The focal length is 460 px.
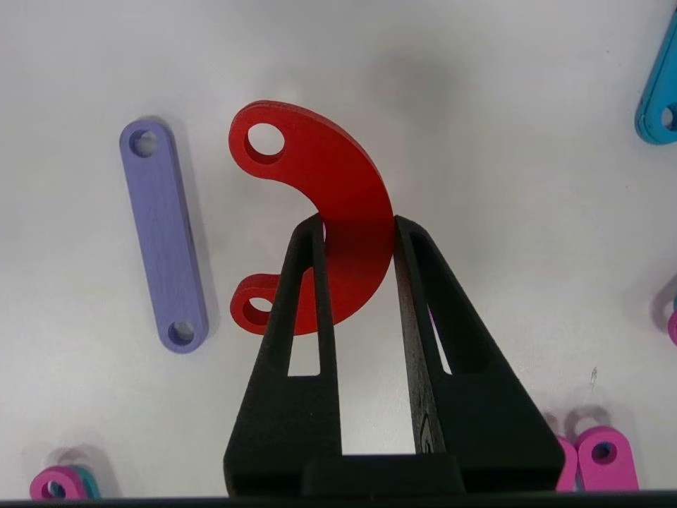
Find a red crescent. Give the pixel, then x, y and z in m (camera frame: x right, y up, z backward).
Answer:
(333,204), at (-0.001, 0.013, -0.121)

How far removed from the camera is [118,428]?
18.4 cm

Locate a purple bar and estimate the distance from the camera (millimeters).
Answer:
(162,237), 167 millimeters

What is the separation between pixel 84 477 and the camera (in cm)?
18.2

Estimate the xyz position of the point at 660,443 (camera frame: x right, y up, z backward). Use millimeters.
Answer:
(128, -75, -183)

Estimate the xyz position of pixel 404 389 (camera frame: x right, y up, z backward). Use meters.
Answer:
(0.026, -0.054, -0.181)

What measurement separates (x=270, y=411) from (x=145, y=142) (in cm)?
13.1

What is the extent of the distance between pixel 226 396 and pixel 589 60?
18.8 centimetres

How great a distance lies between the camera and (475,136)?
16.9 centimetres

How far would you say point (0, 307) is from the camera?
17.9cm

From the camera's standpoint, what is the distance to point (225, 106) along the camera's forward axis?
0.554 ft

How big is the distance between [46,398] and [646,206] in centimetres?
24.8

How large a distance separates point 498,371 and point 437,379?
0.43 inches

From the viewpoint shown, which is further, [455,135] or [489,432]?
[455,135]

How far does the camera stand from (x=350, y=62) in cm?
16.7

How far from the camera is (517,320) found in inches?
6.97

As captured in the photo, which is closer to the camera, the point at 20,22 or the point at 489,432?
the point at 489,432

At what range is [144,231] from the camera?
167mm

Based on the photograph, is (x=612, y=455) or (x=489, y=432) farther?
(x=612, y=455)
